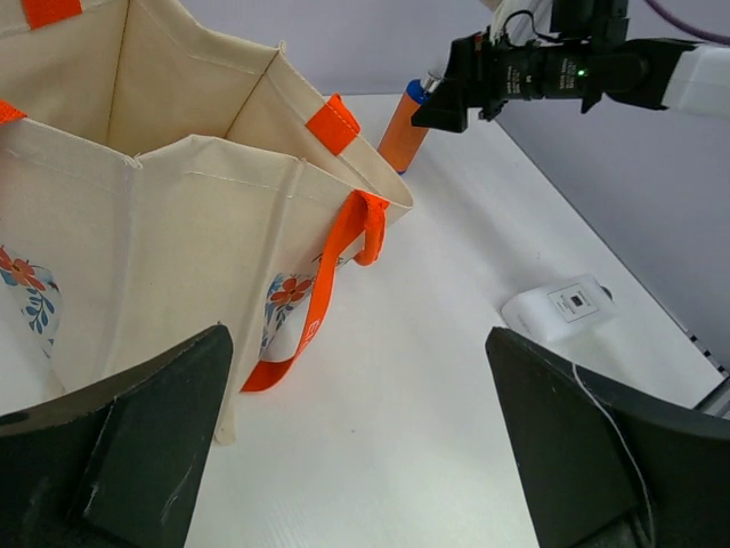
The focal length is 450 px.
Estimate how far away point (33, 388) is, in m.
0.365
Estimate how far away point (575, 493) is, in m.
0.089
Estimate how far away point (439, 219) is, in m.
0.671
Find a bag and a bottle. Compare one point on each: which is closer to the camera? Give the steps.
Bag: pixel (178, 171), depth ~ 26.1 cm
Bottle: pixel (559, 311), depth ~ 57.7 cm
Depths: 26.1 < 57.7
Closer: bag
